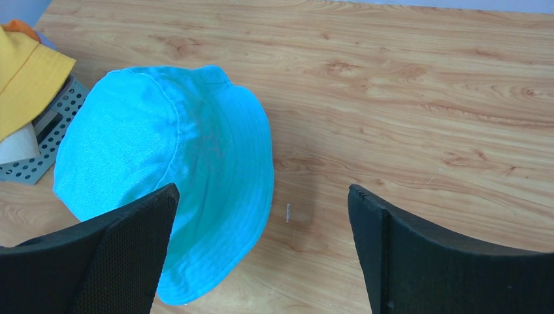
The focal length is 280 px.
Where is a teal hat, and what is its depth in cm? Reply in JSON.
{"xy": [170, 127], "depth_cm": 21.6}
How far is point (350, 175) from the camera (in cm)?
40.5
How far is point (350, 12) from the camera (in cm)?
51.2
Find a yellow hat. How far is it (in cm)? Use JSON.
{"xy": [35, 68], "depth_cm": 40.6}
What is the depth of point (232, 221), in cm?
28.1
